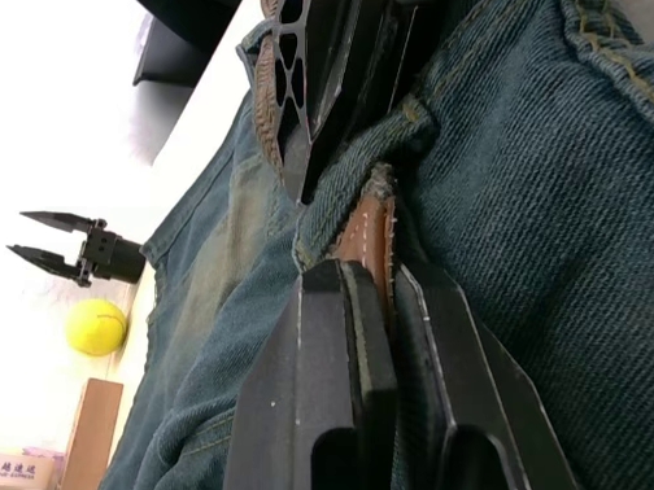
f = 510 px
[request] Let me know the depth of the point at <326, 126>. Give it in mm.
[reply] Around 113 mm.
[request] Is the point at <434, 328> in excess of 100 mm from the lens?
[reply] No
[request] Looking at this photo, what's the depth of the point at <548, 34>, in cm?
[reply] It's roughly 9.2 cm from the lens.
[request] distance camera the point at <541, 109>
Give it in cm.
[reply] Depth: 8.5 cm.
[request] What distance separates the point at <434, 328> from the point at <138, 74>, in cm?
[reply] Just about 89.8 cm.
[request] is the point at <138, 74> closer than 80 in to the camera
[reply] Yes
